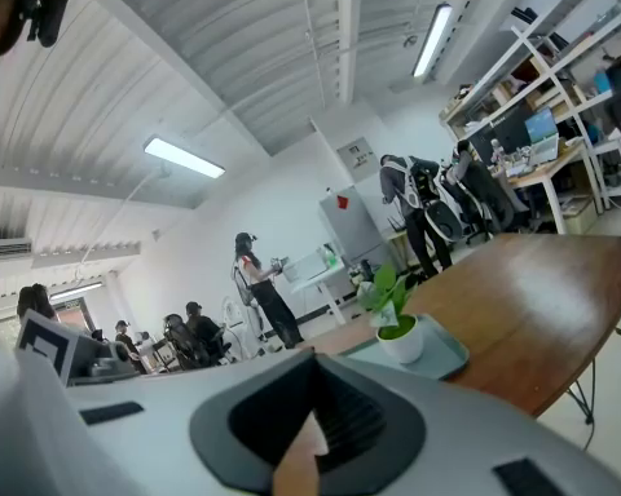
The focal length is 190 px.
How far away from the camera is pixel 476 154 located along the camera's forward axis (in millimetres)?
1251

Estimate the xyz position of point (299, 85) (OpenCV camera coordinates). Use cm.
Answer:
(-14.6, -203.1, 203.2)

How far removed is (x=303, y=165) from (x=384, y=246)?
1.734 meters

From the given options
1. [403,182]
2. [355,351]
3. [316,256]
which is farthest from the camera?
[316,256]

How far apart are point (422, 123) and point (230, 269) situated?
4066mm

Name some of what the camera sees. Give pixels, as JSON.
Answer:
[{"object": "flower", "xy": [395, 317]}]

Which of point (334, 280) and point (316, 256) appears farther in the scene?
point (334, 280)

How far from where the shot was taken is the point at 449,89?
2551mm

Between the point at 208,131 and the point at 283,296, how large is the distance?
2567mm

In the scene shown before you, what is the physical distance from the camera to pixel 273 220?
3.042 m

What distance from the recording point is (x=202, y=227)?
324.0 centimetres

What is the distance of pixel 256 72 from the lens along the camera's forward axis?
157.3 centimetres

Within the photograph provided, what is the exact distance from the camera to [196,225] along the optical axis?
3.258 meters

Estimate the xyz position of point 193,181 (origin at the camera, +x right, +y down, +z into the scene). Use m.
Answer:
(-1.898, -1.071, 2.821)

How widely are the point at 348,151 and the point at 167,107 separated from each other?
2.313 m

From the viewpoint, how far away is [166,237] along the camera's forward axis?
3377 millimetres

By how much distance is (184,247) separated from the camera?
331.7cm

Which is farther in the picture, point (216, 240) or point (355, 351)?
point (216, 240)
